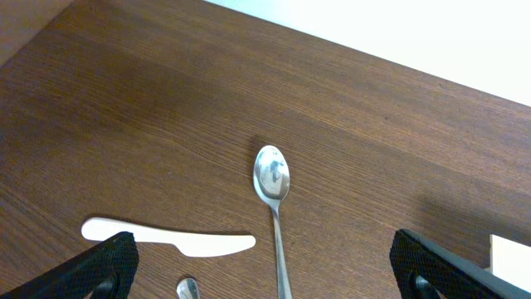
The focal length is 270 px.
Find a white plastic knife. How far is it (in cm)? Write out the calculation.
Location: (197, 245)
Edge pixels: (81, 229), (245, 249)
Apparent size = √((245 - 81)² + (249 - 229)²) = 165 px
Real size ≈ 17.0 cm
Depth = focal length · real size / apparent size = 270 · 17.0 / 165 = 27.8 cm
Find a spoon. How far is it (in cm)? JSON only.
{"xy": [271, 173], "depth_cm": 29.6}
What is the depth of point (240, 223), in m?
0.290
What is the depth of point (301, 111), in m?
0.358
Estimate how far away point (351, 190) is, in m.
0.313
